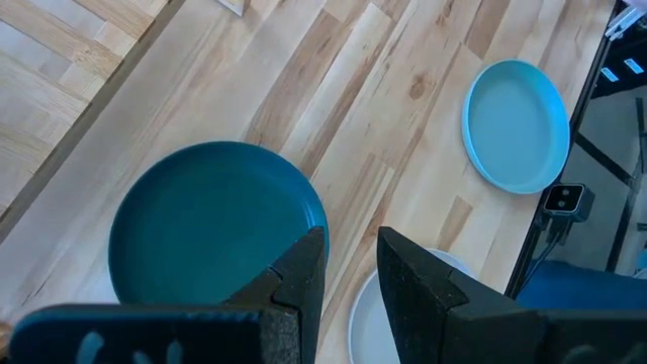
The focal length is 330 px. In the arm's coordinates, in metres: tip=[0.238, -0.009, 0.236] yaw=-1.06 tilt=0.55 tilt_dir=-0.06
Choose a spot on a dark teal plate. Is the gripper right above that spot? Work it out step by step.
Dark teal plate: at (211, 222)
Where the gripper would land: (262, 227)
Gap right in the picture ≈ -0.050 m
Gap up in the picture ≈ 0.005 m
Picture right, in the arm's axes = (cos(yaw), sin(yaw)) = (cos(-1.06), sin(-1.06)) = (0.489, -0.872)
Picture up, in the arm's axes = (-sin(yaw), cos(yaw)) = (0.872, 0.489)
Move = gap right × picture right + gap up × picture up = -0.050 × (0.489, -0.872) + 0.005 × (0.872, 0.489) = (-0.020, 0.046) m
New position = tip + move = (0.238, -0.009) + (-0.020, 0.046) = (0.218, 0.037) m
Distance to move = √((-0.020)² + 0.046²) = 0.050 m
Lined up (within 0.02 m)? 0.050 ≥ 0.02, so no
